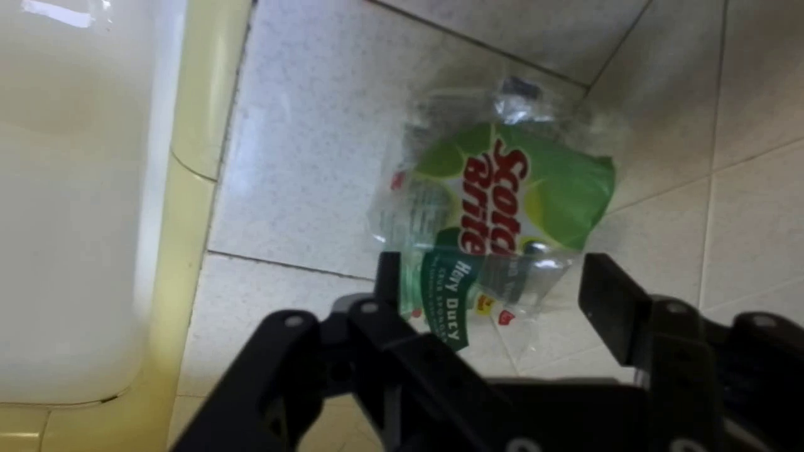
<question>In this image, is the package at x=492, y=196 narrower than 10 cm?
a) No b) Yes</question>
<answer>b)</answer>
<question>What's the depth to the package at x=492, y=196?
a) 50.1 cm b) 14.5 cm c) 7.8 cm d) 27.0 cm</question>
<answer>b)</answer>
